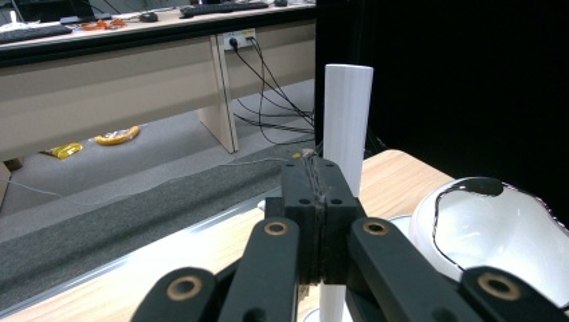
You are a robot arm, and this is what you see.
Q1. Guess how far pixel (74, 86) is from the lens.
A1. 117.3 centimeters

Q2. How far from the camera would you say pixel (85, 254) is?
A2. 115.8 centimeters

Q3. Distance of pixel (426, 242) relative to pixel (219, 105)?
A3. 146.4 centimeters

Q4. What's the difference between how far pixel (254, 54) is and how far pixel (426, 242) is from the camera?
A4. 123.5 centimeters

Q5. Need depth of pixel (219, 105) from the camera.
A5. 158.4 centimeters

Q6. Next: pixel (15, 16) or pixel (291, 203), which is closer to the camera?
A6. Pixel (291, 203)

